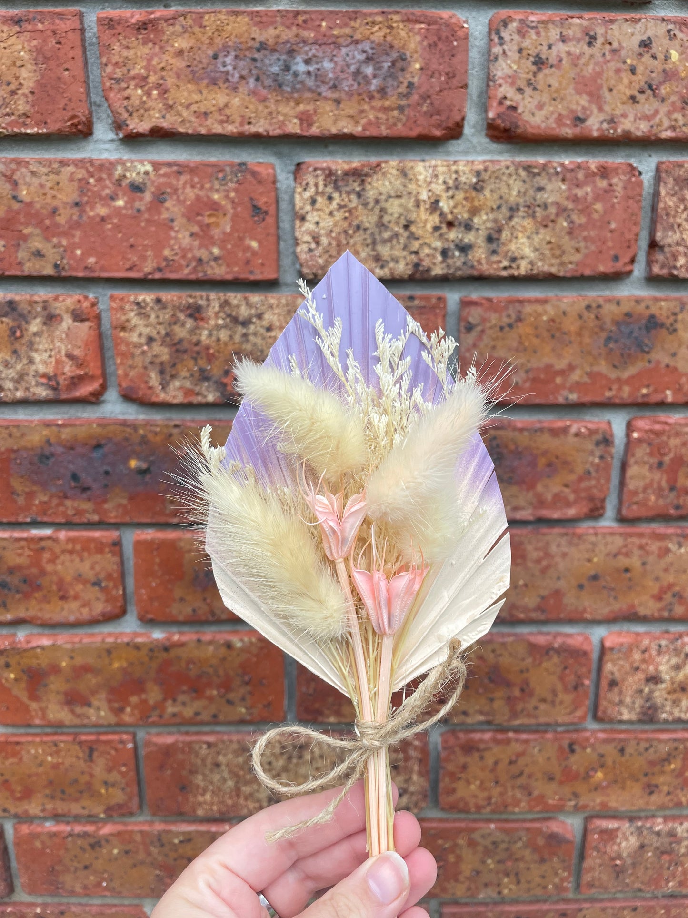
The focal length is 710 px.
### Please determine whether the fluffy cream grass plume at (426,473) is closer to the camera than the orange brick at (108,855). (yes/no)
yes

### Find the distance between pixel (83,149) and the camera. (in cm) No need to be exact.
approximately 38 centimeters

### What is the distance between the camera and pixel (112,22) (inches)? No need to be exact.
approximately 14 inches

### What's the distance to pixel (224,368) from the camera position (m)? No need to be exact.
approximately 0.39 meters

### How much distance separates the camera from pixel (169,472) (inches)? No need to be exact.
approximately 16 inches

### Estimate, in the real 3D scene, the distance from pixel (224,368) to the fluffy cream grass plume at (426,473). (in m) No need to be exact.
approximately 0.16 meters

